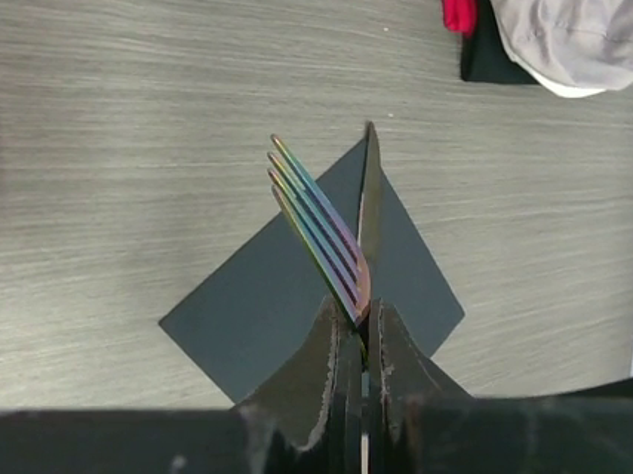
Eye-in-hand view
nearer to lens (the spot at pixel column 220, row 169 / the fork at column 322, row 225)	the fork at column 322, row 225
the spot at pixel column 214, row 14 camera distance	37.1 cm
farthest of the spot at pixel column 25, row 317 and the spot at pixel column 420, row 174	the spot at pixel column 420, row 174
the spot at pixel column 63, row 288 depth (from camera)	34.7 cm
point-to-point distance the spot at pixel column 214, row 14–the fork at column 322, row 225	28.1 cm
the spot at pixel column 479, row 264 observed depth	53.1 cm
